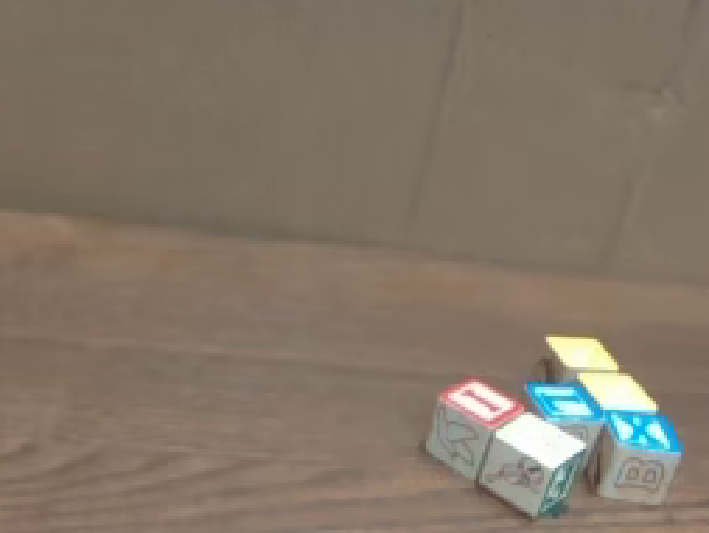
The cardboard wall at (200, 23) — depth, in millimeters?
About 559 mm.
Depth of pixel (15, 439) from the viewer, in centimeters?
About 37.6 cm.
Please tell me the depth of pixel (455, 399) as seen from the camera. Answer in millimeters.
About 413 mm.
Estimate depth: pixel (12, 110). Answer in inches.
About 22.2 in.
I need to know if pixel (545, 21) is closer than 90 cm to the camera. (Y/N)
Y.
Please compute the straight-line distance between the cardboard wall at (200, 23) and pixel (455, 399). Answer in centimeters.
About 28.8 cm.
